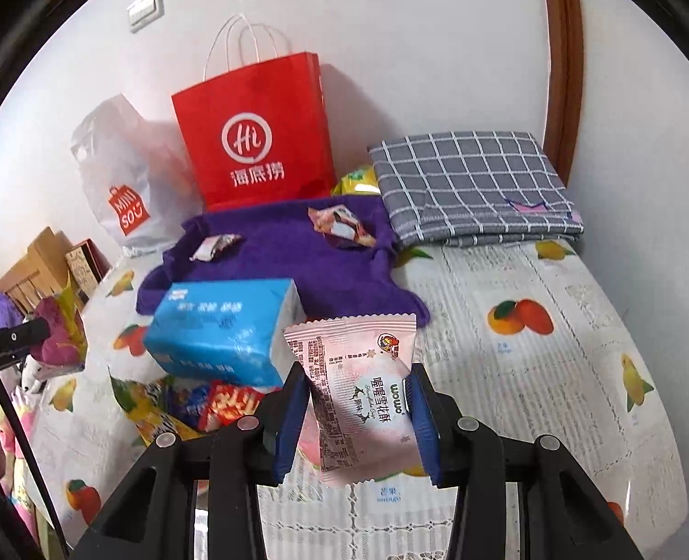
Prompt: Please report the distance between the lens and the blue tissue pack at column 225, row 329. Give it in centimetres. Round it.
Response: 22

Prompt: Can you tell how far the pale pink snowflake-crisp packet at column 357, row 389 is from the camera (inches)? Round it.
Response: 4

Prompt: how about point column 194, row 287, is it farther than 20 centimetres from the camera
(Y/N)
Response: Y

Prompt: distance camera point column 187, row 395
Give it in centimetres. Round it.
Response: 22

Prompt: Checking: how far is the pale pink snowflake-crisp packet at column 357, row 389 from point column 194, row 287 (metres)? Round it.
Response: 0.24

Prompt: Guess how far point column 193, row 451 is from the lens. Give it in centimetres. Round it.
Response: 6

